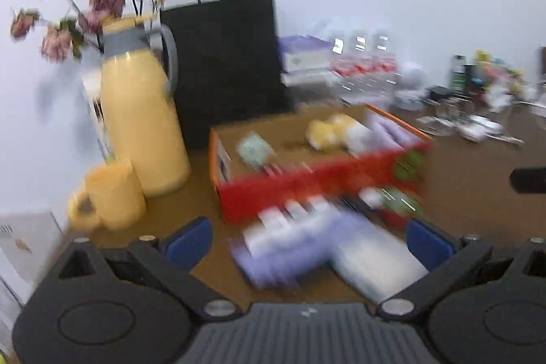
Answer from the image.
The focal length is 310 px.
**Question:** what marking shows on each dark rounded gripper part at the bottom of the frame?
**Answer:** a circular outline

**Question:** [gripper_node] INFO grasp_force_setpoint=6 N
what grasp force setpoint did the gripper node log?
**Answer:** The logged grasp force setpoint is 6 N.

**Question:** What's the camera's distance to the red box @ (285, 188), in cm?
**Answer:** 40.5

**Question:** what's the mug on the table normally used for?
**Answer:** drinking hot drinks

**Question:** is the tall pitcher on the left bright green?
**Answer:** no, it's yellow

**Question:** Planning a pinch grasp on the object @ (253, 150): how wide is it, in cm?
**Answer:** 6.2

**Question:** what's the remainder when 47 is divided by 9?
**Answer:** The remainder is 2, since 9 times 5 is 45.

